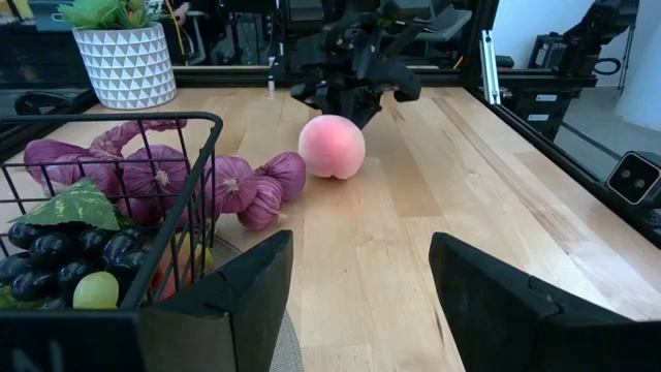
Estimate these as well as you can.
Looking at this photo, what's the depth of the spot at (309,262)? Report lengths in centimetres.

I'd estimate 28.6 centimetres.

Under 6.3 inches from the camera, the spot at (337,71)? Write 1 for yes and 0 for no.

0

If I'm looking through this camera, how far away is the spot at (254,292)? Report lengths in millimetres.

The spot at (254,292) sits about 69 millimetres away.

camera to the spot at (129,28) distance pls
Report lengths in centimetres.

The spot at (129,28) sits about 55.1 centimetres away.

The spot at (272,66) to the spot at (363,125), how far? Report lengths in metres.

About 0.371 metres, straight-line.

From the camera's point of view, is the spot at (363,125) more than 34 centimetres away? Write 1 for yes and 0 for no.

1

